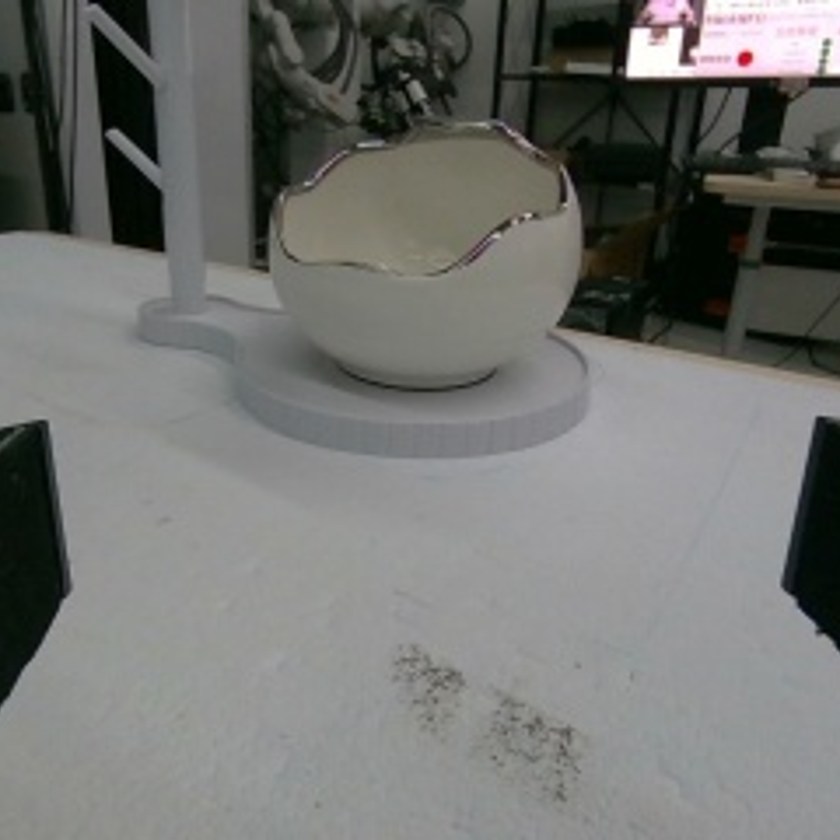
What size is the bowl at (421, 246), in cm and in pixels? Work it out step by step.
Actual span ≈ 12.4 cm
Opposite edges: (271, 255), (579, 255)
Span in the image = 579 − 271 = 308 px
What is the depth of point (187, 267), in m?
0.427
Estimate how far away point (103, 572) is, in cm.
22.9
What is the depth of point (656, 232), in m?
2.601
